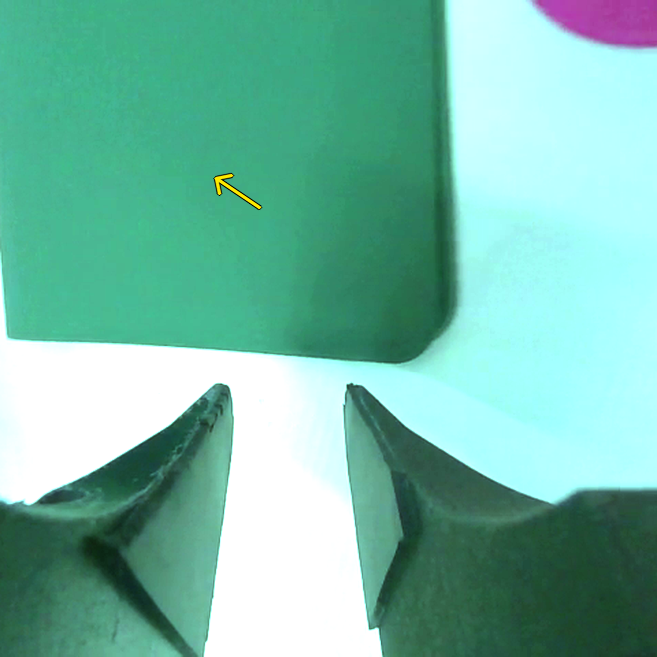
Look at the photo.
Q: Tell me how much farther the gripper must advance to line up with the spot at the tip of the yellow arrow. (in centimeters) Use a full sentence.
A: Only counting the approach direction, the spot at the tip of the yellow arrow is forward of the fingertip plane by 7 cm.
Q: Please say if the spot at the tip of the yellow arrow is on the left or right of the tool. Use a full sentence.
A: From the hand's current position, the spot at the tip of the yellow arrow is to the left.
